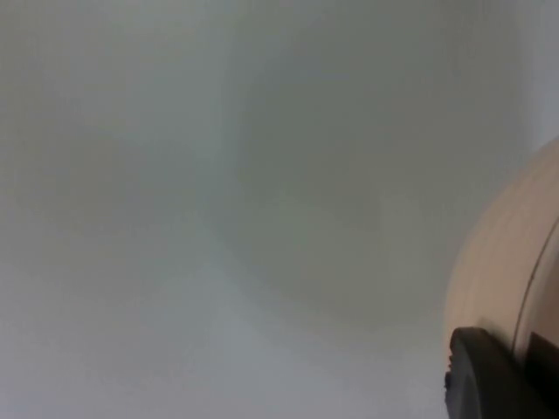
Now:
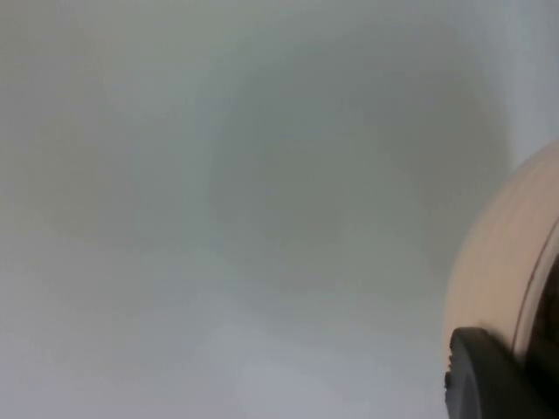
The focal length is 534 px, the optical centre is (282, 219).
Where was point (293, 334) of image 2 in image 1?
[226, 283]
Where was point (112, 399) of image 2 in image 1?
[21, 368]
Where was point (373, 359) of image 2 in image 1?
[319, 303]
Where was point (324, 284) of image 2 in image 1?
[256, 225]
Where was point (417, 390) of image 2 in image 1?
[371, 333]
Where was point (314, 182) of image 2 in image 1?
[233, 110]
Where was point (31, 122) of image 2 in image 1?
out of view
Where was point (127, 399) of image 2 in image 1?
[40, 367]
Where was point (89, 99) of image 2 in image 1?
out of view
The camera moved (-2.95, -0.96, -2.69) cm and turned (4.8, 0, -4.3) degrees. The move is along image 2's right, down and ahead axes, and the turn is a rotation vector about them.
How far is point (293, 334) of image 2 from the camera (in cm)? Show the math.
Match in image 1: (226, 283)
Lens distortion: small
With the camera's turn undone = (226, 283) rotated by (-4.8, 0, 4.3) degrees = (219, 324)
Disparity in x = 219 - 293 = -74 px
Pixels from centre = 219 - 282 = -63 px
Depth = (focal length × move right - pixels from centre × move ahead) / disparity = (534 × (-2.95) - (-63) × (-2.69)) / (-74) = (-1575.3 - 169.47) / (-74) = -1744.77 / (-74) = 23.6 cm
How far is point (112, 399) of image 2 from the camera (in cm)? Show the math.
Match in image 1: (21, 368)
Lens distortion: small
With the camera's turn undone = (21, 368) rotated by (-4.8, 0, 4.3) degrees = (2, 397)
Disparity in x = 2 - 112 = -110 px
Pixels from centre = 2 - 282 = -280 px
Depth = (focal length × move right - pixels from centre × move ahead) / disparity = (534 × (-2.95) - (-280) × (-2.69)) / (-110) = (-1575.3 - 753.2) / (-110) = -2328.5 / (-110) = 21.2 cm
